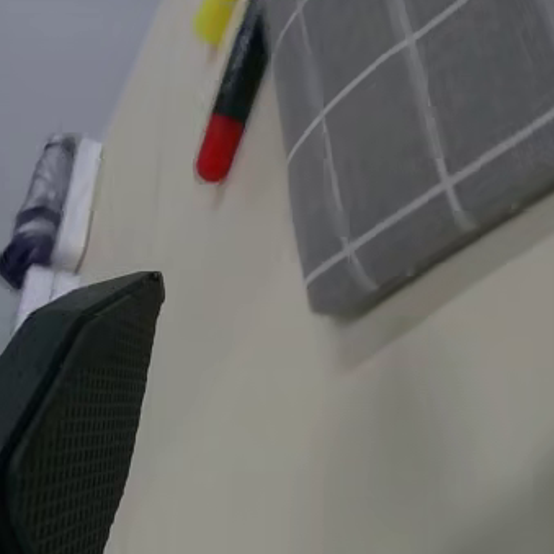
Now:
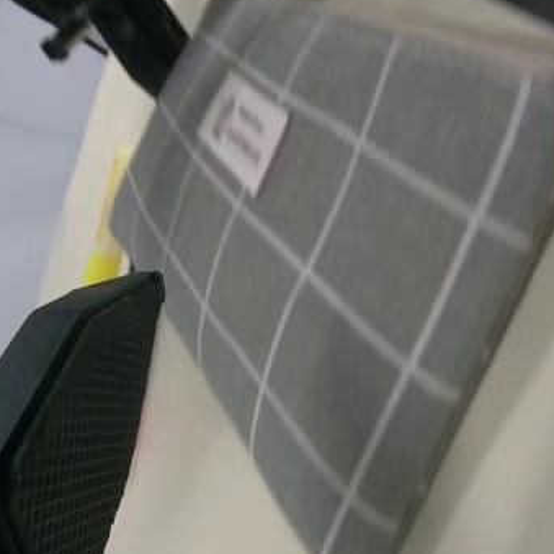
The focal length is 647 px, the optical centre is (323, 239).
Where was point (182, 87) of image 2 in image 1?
out of view
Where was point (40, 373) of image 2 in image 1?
on the gripper
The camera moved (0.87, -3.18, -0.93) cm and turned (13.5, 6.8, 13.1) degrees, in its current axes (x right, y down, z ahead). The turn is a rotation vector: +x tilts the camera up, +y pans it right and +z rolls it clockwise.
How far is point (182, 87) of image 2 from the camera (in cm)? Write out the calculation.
In image 1: out of view, so can't triangulate
Depth: about 28.2 cm
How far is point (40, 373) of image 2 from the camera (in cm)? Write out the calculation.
In image 1: it moves with the camera, so can't triangulate
Depth: about 6.6 cm
